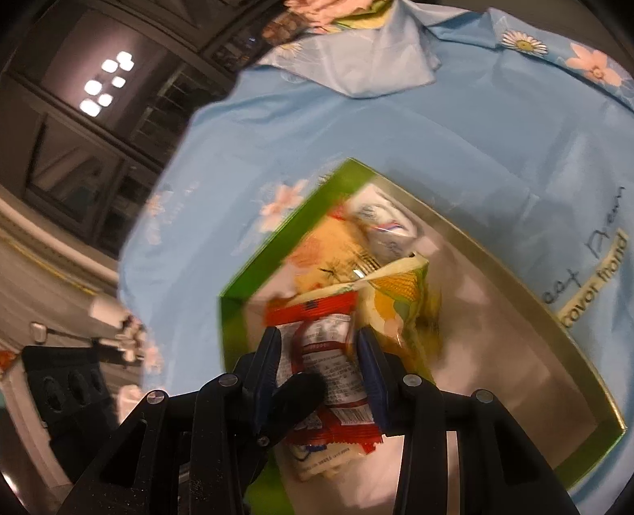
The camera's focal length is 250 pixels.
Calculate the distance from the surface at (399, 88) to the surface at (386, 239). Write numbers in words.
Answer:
three hundred thirty-two millimetres
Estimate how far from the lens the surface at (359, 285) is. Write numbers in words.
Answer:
one hundred twenty-seven millimetres
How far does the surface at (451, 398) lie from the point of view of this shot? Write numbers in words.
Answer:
sixty-nine millimetres
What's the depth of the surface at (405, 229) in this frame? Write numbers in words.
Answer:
one hundred ninety-seven millimetres
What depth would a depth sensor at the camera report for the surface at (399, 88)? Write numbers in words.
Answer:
three hundred forty-eight millimetres
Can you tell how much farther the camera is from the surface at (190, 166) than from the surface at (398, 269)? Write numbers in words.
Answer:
four hundred thirty millimetres
